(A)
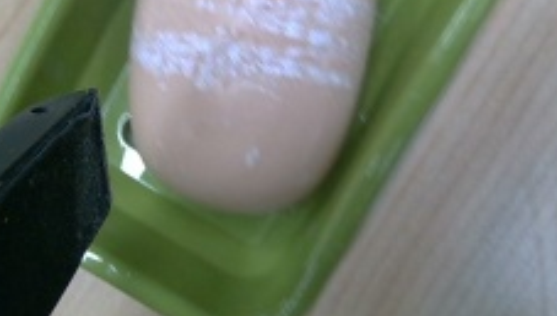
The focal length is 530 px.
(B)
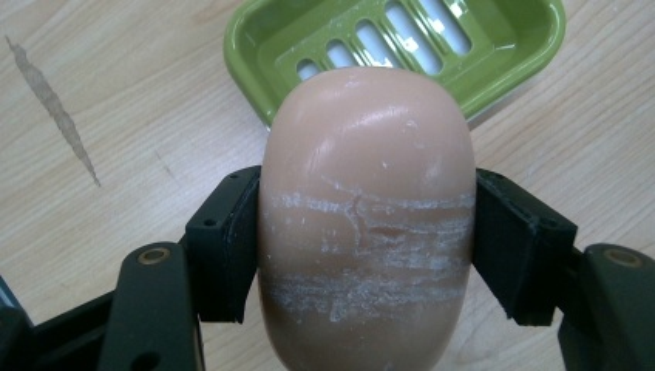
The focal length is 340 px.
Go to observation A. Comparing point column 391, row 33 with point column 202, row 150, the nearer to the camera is point column 202, row 150.
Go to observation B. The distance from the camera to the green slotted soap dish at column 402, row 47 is 16.9 cm.
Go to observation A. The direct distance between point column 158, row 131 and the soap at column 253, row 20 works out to 3.4 cm.
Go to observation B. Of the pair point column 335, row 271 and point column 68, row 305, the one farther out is point column 68, row 305.
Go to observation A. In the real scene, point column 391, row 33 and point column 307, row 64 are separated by 4.1 cm, point to point.
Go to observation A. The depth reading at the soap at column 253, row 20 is 11.6 cm.
